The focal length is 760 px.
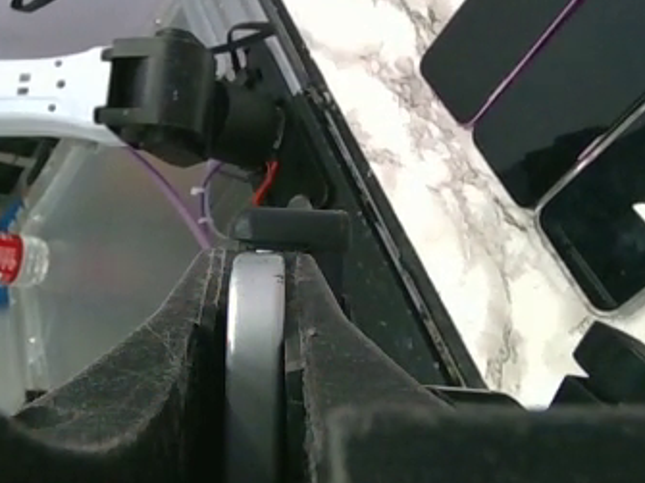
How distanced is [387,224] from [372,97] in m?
0.096

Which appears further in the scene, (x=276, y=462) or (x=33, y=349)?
(x=33, y=349)

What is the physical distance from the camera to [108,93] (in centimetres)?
52.0

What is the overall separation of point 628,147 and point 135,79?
323mm

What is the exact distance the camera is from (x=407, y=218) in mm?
501

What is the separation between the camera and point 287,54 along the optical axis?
24.68 inches

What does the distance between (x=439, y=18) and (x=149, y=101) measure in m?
0.206

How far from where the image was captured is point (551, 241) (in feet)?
1.347

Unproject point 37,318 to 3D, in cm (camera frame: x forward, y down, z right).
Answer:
(94.4, 9.6, -35.7)

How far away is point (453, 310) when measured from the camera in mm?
462

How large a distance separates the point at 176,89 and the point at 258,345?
0.440 metres

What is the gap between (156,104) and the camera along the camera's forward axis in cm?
50.9

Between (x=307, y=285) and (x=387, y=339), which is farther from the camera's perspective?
(x=387, y=339)

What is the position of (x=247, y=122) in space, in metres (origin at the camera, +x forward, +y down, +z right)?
(0.579, -0.093, -0.058)

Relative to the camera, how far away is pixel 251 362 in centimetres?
10.0

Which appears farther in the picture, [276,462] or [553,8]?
[553,8]

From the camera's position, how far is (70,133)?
1.804 feet

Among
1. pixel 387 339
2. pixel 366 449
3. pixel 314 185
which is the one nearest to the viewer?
pixel 366 449

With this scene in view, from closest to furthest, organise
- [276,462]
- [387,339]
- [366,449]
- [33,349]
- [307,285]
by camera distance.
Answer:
[366,449]
[276,462]
[307,285]
[387,339]
[33,349]

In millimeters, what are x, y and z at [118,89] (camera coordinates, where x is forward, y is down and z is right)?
(522, -107, -145)

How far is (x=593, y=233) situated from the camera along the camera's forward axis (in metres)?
0.390

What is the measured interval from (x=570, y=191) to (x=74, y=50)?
0.626m

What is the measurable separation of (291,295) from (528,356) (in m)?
0.330
